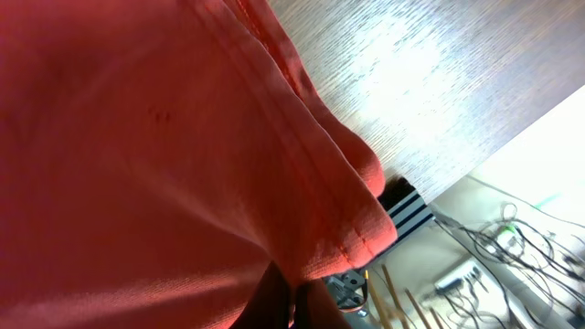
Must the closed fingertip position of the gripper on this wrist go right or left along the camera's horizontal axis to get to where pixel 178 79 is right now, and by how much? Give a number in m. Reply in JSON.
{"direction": "left", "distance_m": 0.066}

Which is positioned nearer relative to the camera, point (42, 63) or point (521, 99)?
point (42, 63)

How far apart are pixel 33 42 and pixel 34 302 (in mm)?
152

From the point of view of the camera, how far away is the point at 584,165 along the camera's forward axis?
1129mm

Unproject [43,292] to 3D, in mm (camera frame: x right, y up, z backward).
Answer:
(-150, -79, -178)

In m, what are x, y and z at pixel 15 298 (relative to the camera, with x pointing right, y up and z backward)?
(-0.164, -0.081, -0.177)

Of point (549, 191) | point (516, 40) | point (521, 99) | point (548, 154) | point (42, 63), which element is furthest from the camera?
point (549, 191)

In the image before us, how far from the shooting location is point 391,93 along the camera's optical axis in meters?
0.243

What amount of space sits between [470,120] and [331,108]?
149 mm

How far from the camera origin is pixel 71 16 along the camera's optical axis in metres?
0.163

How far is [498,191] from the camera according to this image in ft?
3.601

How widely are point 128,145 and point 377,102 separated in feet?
0.612

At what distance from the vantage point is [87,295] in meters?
0.180

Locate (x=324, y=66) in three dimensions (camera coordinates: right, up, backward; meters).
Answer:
(0.025, 0.070, -0.214)

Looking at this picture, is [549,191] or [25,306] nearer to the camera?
[25,306]

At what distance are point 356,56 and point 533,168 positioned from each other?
1202 mm

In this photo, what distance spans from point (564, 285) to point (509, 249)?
0.303 meters

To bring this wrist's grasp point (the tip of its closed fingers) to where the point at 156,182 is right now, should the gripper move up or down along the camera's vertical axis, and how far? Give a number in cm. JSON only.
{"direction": "up", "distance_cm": 2.3}

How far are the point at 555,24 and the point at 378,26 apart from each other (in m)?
0.170

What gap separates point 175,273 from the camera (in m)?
0.179

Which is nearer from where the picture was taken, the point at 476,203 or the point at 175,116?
the point at 175,116

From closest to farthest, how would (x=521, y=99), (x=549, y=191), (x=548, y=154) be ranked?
1. (x=521, y=99)
2. (x=548, y=154)
3. (x=549, y=191)

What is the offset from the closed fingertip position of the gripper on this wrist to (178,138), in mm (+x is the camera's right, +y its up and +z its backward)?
(-66, 50, -82)

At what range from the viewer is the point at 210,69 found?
0.170 metres

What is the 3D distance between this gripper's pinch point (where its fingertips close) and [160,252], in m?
0.118

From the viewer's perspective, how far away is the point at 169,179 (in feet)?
0.591

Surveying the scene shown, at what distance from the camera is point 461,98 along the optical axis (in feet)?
0.872
